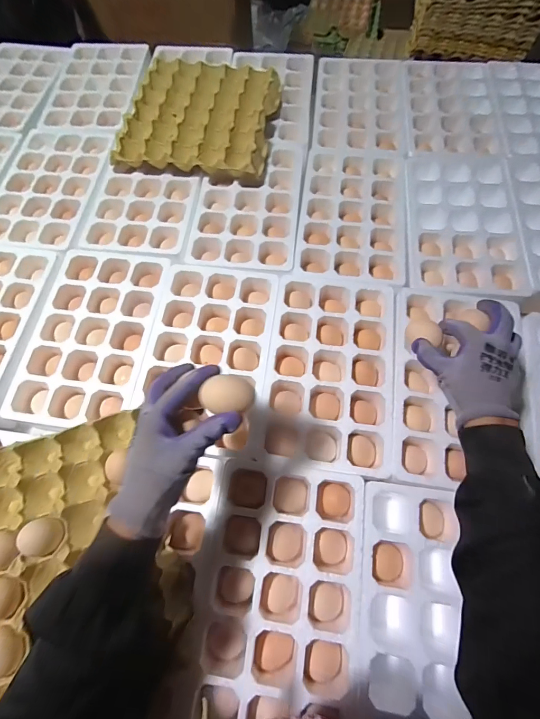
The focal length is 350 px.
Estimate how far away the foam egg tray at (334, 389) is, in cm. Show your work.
Edges: (330, 283), (332, 467)
Real span ≈ 27.7 cm
Span in the image = √((332 − 330)² + (467 − 283)²) = 184 px
Depth = focal length × real span ÷ span in the image = 350 × 27.7 ÷ 184 = 52.7 cm
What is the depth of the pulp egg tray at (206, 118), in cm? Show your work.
Edges: (125, 115), (274, 115)
Real span ≈ 29.2 cm
Span in the image = 274 − 125 = 149 px
Depth = focal length × real span ÷ span in the image = 350 × 29.2 ÷ 149 = 68.6 cm
